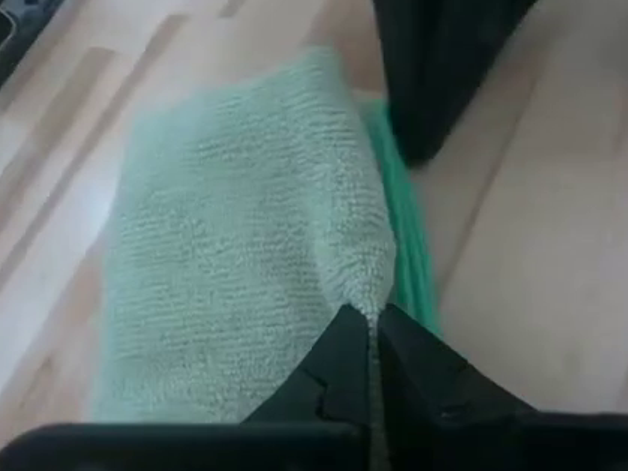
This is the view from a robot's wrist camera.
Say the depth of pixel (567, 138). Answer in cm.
It's about 13.4 centimeters away.

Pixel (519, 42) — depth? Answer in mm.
153 millimeters.

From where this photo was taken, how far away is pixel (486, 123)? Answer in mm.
Maybe 146 millimeters.

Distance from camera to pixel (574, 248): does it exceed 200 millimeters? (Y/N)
N

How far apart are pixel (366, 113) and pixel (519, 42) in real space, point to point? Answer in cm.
Estimated: 5.3 centimeters.

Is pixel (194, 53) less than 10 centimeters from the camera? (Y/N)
N

